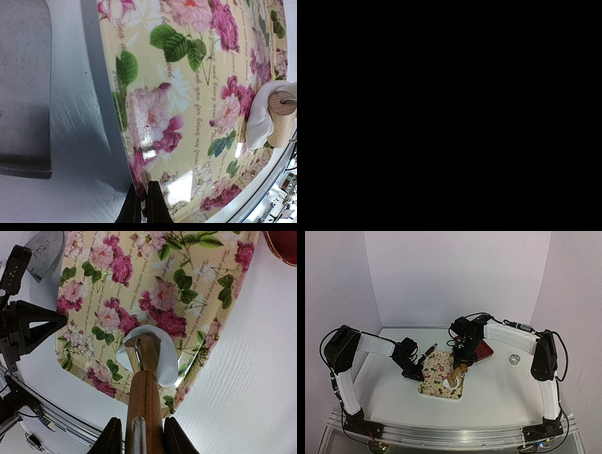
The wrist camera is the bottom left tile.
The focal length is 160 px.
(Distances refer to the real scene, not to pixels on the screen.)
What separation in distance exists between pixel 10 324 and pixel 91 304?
0.110m

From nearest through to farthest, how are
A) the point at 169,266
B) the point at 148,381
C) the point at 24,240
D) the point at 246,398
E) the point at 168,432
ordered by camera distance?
the point at 168,432, the point at 148,381, the point at 169,266, the point at 246,398, the point at 24,240

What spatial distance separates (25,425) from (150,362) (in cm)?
80.8

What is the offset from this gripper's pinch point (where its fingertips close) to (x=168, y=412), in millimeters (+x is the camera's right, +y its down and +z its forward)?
(33, 54, 131)

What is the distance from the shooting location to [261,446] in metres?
0.204

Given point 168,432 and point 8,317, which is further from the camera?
point 8,317

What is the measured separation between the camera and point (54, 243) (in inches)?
7.41

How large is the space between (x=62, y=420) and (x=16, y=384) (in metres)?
0.213

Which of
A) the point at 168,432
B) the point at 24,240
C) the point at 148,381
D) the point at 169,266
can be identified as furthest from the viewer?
the point at 24,240

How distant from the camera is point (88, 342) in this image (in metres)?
0.229

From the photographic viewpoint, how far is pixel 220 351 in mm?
175

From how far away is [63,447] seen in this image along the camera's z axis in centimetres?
45.5

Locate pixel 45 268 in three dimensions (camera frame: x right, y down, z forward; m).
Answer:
(-0.163, -0.122, 0.210)

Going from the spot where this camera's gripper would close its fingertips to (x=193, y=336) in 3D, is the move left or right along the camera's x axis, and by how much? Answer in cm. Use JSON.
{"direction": "right", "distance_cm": 5.3}

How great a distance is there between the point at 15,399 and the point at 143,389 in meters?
0.479

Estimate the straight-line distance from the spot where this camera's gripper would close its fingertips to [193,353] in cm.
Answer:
11.3

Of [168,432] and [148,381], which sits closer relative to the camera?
[168,432]

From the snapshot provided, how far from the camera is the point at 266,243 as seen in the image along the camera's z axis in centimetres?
11.3

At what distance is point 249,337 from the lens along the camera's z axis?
15.7 centimetres

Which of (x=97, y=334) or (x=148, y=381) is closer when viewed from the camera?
(x=148, y=381)

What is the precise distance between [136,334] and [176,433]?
0.117 metres

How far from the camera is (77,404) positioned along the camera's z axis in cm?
31.1

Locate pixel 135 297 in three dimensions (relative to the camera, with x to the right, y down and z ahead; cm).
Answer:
(-1.0, -5.2, 18.2)

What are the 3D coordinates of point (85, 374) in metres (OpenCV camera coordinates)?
(-0.101, 0.053, 0.255)

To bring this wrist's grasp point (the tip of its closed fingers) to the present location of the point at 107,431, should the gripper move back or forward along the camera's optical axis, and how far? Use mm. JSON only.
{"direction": "back", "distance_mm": 22}

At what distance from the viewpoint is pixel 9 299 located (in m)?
0.274

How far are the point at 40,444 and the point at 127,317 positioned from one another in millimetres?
834
